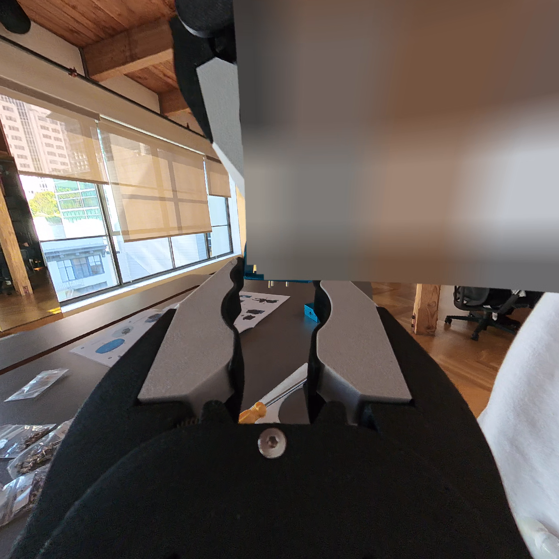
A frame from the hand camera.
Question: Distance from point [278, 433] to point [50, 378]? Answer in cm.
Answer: They're about 49cm apart.

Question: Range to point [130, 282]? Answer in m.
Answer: Its depth is about 4.04m.

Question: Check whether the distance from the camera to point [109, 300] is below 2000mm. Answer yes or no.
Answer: no

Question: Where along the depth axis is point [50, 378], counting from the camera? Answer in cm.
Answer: Point [50, 378] sits about 36cm away.

